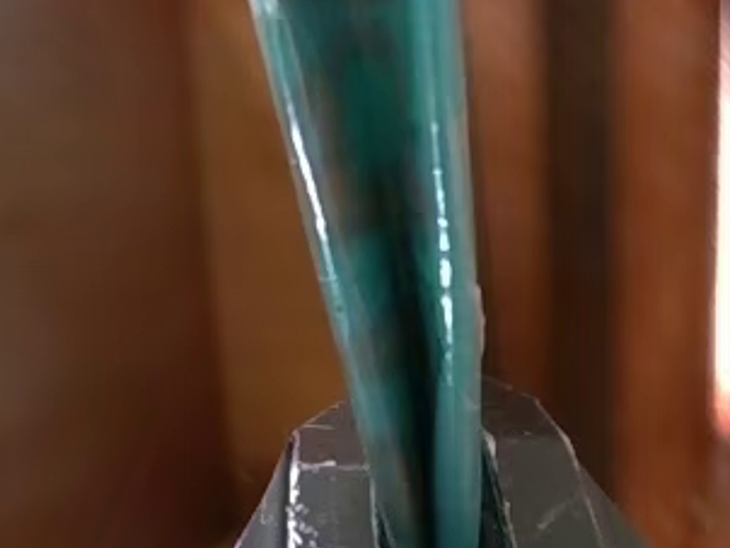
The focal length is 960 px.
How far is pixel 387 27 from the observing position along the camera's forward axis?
0.066m

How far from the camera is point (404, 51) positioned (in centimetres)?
6.6

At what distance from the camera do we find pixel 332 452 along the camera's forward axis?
0.248 feet

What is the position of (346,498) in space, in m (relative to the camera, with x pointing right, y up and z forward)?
(-0.001, -0.017, 0.070)

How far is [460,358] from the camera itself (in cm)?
6.7

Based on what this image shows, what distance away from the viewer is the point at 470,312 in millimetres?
67

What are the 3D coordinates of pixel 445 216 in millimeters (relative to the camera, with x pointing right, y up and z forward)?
(5, 4, 65)

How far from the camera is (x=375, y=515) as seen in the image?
6.9 centimetres

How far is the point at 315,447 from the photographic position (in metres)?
0.076

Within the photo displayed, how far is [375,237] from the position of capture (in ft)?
0.217

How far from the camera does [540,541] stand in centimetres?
6.6
